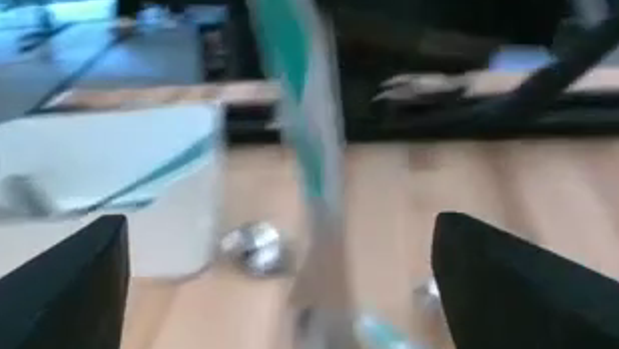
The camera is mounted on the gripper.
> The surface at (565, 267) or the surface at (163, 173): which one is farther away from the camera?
the surface at (163, 173)
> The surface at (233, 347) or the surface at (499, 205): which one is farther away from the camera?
the surface at (499, 205)
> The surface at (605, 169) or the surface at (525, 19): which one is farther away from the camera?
the surface at (605, 169)
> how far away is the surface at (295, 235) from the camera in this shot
Depth: 49.5cm.
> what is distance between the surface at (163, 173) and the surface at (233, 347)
Roughly 19.0cm.
